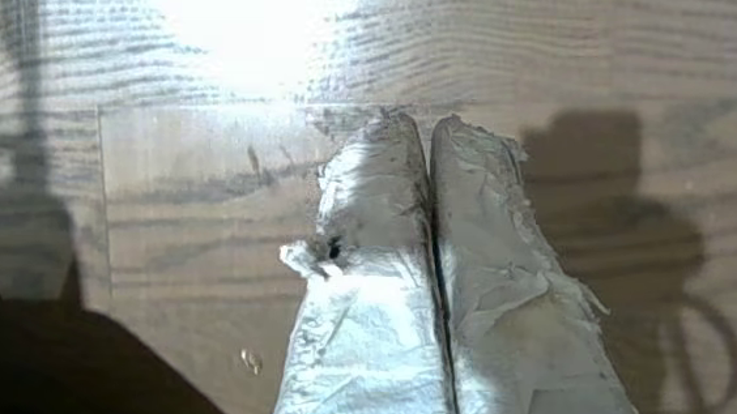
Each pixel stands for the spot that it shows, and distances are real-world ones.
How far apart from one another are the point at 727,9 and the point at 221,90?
1.052 feet

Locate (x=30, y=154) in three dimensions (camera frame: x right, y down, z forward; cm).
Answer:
(-22.3, -3.4, 54.8)

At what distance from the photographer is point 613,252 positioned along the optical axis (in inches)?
21.79

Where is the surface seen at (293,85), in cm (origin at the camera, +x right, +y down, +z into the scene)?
(-4.9, -7.8, 53.7)

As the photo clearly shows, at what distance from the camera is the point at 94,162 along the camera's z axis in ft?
1.801

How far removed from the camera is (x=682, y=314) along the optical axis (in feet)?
1.840

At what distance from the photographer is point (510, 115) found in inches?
21.15

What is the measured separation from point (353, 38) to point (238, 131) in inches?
3.74

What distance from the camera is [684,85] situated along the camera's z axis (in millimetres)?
531

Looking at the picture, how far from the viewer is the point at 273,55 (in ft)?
1.753

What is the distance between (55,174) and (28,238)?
4.9cm

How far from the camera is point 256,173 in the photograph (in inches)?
21.60

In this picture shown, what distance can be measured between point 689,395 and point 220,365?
31.9 cm

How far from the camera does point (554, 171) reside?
543mm

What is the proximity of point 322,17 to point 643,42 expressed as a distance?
0.202 m

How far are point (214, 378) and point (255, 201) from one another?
0.127 meters

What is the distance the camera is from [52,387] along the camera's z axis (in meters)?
0.580

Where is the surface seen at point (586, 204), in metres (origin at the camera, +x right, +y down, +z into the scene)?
(0.140, -0.002, 0.548)
